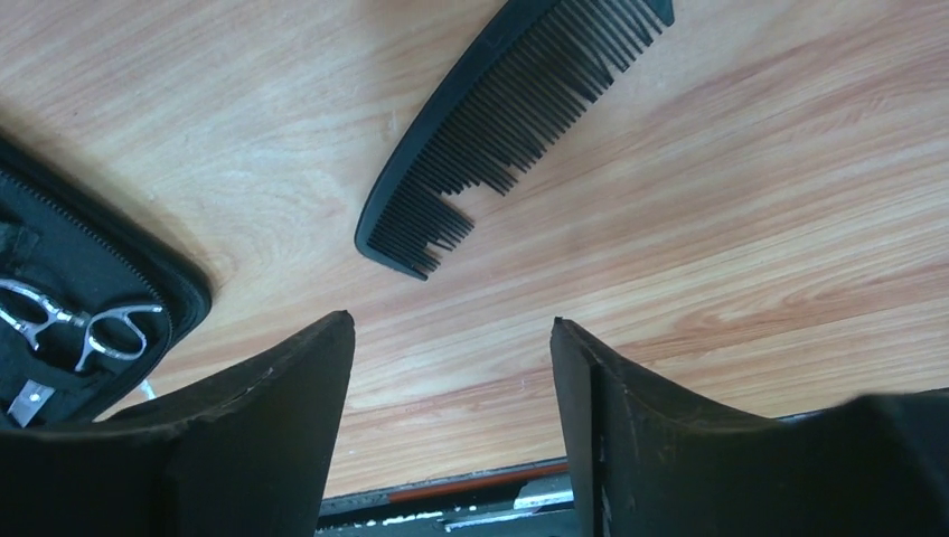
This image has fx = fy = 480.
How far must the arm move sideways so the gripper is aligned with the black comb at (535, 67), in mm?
23 mm right.
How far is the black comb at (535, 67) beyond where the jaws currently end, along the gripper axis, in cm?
4.1 cm.
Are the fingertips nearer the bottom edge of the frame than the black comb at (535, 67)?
Yes.
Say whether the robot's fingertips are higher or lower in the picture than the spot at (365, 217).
Lower.
